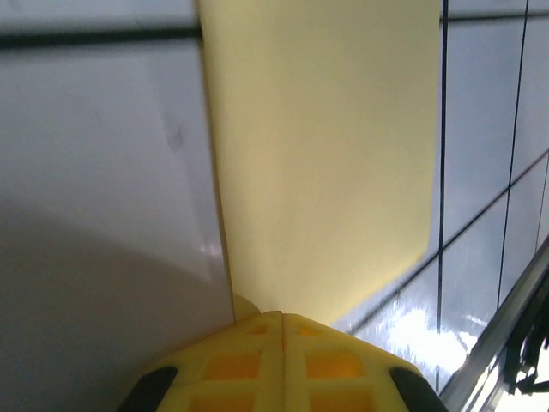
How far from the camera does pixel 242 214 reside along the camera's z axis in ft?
0.266

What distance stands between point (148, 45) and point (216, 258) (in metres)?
0.046

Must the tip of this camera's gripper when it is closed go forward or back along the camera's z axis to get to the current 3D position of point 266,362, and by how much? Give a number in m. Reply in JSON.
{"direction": "back", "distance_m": 0.027}

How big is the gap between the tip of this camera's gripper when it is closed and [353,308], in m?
0.039

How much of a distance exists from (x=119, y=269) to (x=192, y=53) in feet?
0.144

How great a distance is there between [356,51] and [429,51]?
45 mm

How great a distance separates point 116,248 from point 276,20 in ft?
0.199

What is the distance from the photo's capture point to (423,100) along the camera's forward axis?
128 millimetres

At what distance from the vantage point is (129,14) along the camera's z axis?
57 mm

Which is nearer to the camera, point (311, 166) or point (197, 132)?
point (197, 132)

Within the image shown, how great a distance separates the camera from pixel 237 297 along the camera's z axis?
0.277 feet

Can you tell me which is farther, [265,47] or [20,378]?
[265,47]

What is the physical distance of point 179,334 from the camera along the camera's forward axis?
0.247 feet

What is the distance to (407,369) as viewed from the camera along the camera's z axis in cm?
6.3

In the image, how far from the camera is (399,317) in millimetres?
147

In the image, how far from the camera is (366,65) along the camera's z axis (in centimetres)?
10.2

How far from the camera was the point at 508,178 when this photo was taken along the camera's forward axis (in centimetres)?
21.6

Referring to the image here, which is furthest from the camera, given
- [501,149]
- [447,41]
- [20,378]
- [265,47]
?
[501,149]

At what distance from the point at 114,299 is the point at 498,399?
0.379 m

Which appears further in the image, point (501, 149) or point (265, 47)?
point (501, 149)

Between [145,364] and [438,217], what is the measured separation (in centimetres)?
13.6

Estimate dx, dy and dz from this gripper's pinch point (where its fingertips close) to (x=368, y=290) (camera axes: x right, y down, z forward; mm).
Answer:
(34, -4, 32)

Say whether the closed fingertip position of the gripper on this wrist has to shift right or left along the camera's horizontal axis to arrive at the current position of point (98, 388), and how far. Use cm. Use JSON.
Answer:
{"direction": "left", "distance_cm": 3.5}

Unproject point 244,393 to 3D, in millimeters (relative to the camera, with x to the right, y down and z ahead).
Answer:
(-5, 32, 58)

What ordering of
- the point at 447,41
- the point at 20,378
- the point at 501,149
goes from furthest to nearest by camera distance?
the point at 501,149, the point at 447,41, the point at 20,378

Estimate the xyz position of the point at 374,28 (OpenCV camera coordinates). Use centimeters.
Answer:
(3.0, -5.4, 10.1)

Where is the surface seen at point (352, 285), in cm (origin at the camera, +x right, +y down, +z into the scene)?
(2.8, 2.7, 11.8)
